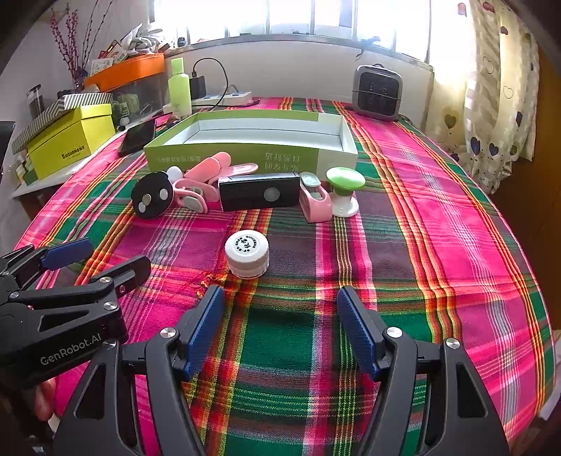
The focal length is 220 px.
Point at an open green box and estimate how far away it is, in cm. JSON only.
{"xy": [252, 154], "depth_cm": 20.0}
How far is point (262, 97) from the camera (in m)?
0.54
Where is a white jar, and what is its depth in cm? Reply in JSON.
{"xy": [247, 253], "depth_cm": 12.6}
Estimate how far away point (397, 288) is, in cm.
12.6
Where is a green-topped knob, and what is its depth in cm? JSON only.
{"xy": [345, 189], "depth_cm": 15.6}
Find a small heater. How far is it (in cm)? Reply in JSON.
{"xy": [377, 91], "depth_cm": 37.6}
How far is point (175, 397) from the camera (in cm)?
4.3
